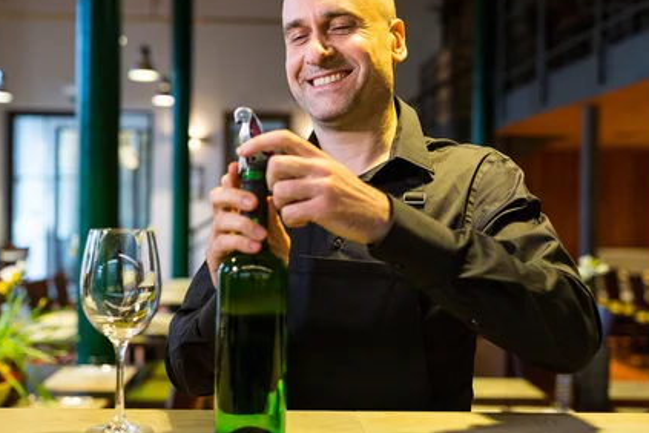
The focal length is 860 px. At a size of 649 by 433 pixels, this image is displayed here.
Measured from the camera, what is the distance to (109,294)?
1.05 m

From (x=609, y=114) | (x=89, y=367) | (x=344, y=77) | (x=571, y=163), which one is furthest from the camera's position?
(x=571, y=163)

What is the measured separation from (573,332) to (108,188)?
11.5ft

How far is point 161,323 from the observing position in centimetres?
448

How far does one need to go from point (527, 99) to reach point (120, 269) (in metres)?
9.86

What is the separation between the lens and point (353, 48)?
1.33 metres

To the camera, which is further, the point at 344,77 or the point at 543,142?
the point at 543,142

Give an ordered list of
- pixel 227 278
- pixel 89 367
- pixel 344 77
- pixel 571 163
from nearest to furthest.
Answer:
pixel 227 278, pixel 344 77, pixel 89 367, pixel 571 163

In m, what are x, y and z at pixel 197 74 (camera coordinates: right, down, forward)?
(-2.14, -2.38, 14.45)

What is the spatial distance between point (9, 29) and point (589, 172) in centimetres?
974

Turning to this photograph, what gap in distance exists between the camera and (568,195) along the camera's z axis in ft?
51.5

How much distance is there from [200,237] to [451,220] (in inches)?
520

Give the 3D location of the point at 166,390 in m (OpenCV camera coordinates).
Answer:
(-0.73, 0.81, 3.99)

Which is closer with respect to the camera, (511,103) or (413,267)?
(413,267)

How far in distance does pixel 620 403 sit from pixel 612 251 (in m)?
11.5

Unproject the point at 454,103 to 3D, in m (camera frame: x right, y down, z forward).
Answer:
(1.82, -1.58, 12.15)

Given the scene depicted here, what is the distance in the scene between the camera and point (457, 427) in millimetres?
1064

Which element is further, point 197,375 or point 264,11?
point 264,11

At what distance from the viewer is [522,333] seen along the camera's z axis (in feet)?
3.69

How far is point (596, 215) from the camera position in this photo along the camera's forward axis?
31.6 ft

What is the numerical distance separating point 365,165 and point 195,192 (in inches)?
522

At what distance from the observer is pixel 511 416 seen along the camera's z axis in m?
1.14

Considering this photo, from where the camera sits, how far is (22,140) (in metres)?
14.2
